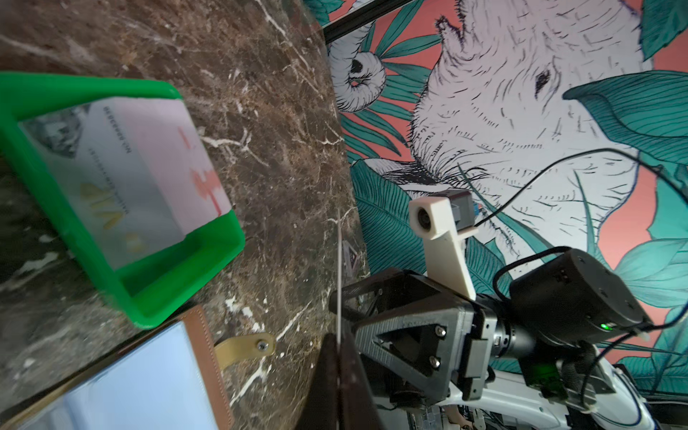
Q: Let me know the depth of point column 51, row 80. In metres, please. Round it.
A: 0.12 metres, roughly.
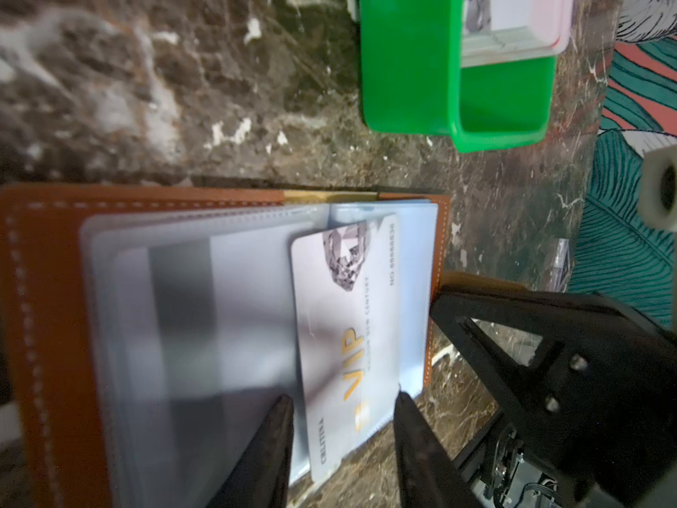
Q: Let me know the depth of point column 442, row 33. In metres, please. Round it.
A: 0.07 metres, roughly.
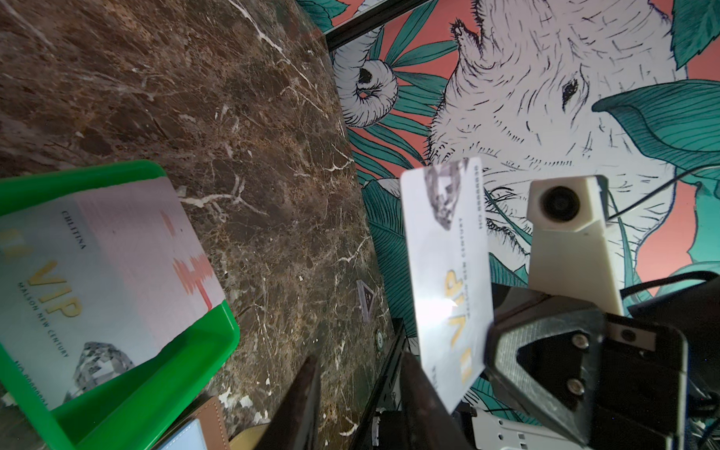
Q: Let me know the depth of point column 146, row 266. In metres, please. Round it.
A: 0.15 metres, roughly.
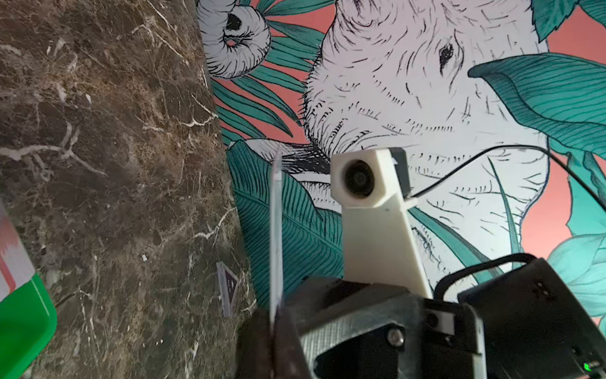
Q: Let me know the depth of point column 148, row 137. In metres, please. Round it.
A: 0.37 metres, roughly.
